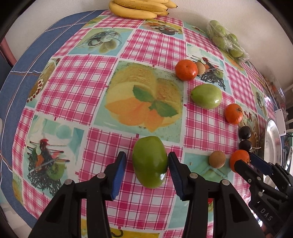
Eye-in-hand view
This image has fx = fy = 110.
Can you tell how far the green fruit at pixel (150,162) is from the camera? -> The green fruit at pixel (150,162) sits about 98 millimeters away.
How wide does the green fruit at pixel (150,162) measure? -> Something like 34 millimeters.
